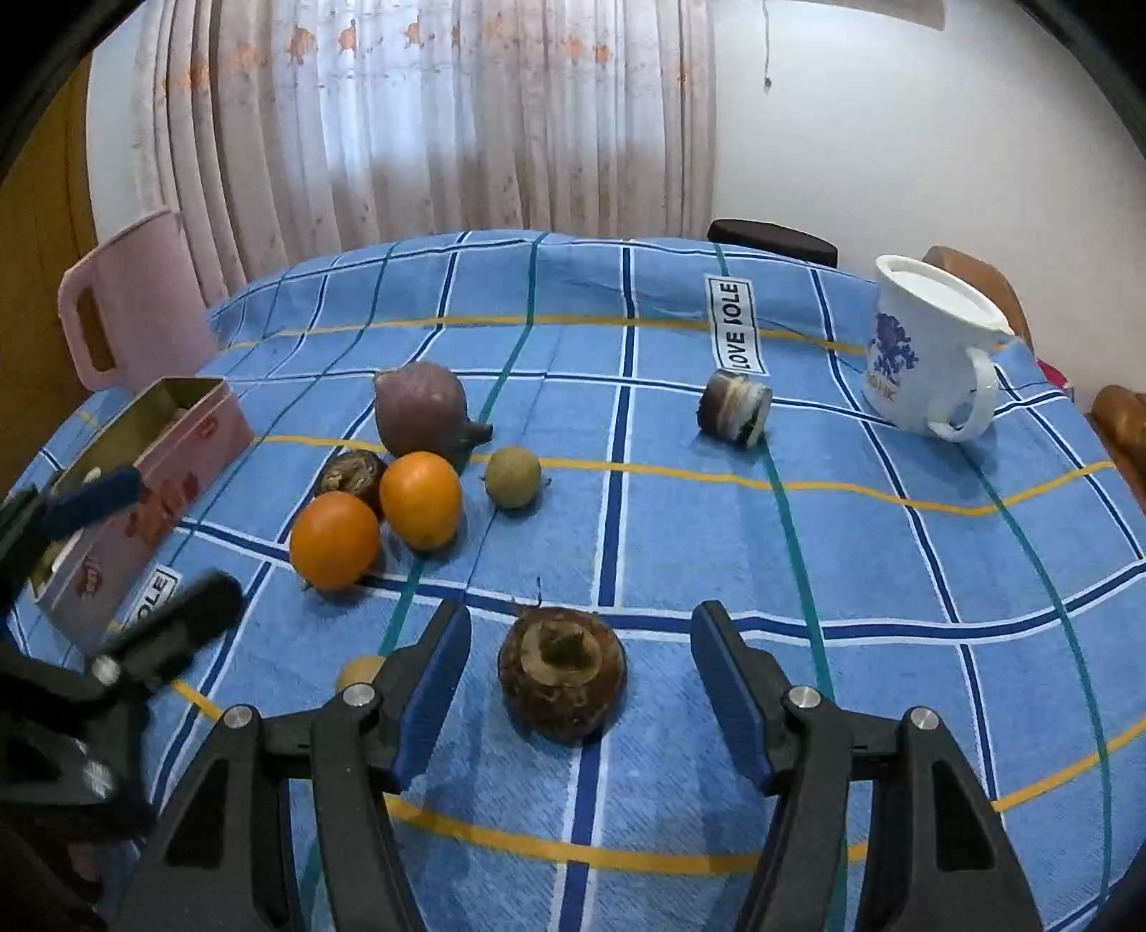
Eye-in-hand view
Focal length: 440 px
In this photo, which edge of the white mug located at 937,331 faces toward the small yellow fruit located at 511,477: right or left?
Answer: left
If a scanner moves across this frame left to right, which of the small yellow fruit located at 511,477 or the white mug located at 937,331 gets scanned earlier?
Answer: the small yellow fruit
